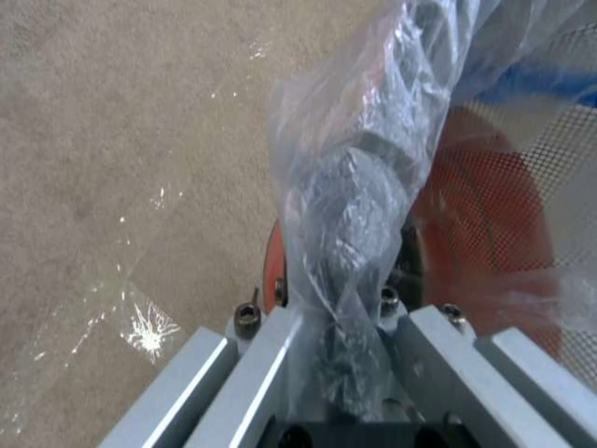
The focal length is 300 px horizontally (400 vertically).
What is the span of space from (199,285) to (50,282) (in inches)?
6.30

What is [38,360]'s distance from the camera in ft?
1.047

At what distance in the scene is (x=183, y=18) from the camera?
1.606 feet

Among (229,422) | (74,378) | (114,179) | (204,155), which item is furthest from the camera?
(204,155)

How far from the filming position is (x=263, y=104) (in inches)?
19.62

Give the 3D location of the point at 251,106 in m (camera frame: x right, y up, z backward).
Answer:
(-0.073, 0.142, -0.489)

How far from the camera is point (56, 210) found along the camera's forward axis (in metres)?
0.358

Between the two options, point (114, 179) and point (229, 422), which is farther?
point (114, 179)

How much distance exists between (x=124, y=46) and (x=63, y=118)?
118mm

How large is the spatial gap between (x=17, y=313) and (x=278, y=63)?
441 millimetres

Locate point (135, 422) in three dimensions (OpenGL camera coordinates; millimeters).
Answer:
(-34, -31, -63)

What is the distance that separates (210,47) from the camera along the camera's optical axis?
0.492 metres

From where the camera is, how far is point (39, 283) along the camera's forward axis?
1.100ft

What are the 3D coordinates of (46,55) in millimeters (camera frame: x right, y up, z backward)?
(-335, 169, -403)

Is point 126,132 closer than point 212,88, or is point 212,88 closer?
point 126,132

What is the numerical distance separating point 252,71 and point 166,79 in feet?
0.447

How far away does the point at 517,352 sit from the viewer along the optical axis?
0.245ft

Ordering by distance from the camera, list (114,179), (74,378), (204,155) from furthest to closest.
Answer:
(204,155), (114,179), (74,378)

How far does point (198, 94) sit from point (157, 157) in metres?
0.100

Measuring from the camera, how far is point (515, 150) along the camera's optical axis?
0.177m

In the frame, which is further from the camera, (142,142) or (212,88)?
(212,88)

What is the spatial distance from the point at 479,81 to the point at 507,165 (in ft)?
0.222

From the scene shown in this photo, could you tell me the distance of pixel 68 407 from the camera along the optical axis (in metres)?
0.319
